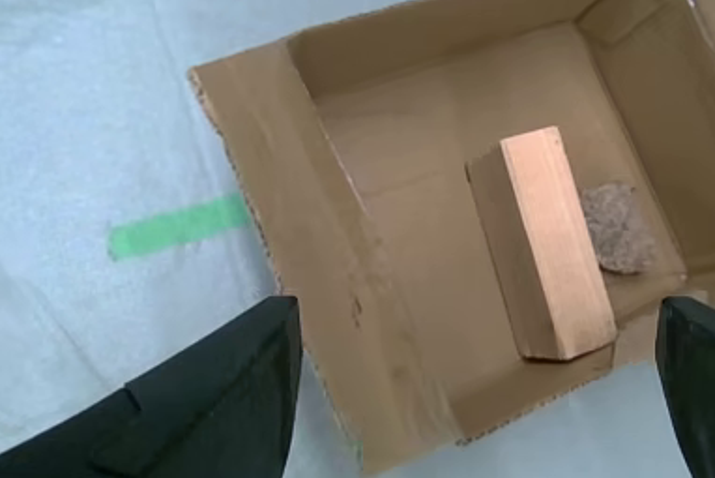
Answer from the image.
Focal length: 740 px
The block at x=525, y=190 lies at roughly 39.6 centimeters from the camera.
